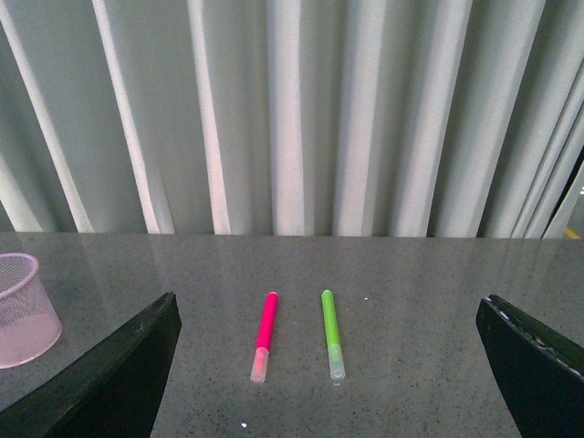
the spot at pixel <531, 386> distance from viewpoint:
0.08 m
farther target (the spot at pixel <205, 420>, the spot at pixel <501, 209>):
The spot at pixel <501, 209>
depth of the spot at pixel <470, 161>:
0.58 m
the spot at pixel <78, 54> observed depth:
0.53 m
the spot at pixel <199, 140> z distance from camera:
0.61 m
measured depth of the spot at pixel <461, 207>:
0.62 m
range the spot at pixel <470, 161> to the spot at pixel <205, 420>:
0.52 m
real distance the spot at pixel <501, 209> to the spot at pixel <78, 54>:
0.72 m
